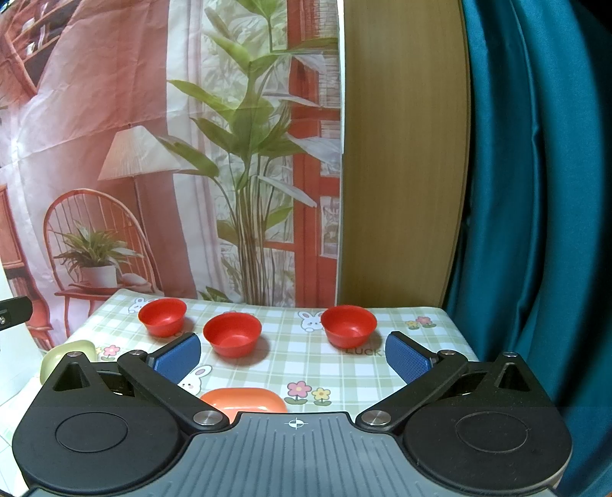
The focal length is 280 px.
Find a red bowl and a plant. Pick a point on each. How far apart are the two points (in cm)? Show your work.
Red bowl: at (349, 327), depth ≈ 61.0 cm
Plant: at (251, 130), depth ≈ 57.0 cm
Gap across the image ≈ 48.5 cm
Depth gap = 61.0 − 57.0 = 4.0 cm
Total distance = √(gap across the image² + depth gap²) = √(48.5² + 4.0²) = 48.7 cm
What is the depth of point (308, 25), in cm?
45.4
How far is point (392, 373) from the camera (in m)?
0.490
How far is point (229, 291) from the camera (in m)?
0.782
